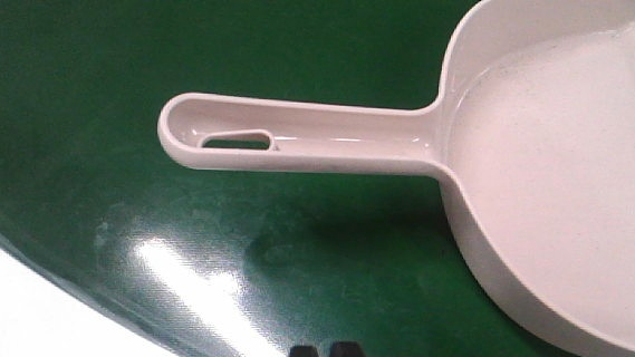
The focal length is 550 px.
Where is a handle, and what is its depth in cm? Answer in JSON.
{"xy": [207, 131], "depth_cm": 23.7}
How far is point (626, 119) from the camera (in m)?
0.327
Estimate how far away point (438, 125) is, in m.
0.250
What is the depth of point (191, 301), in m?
0.292
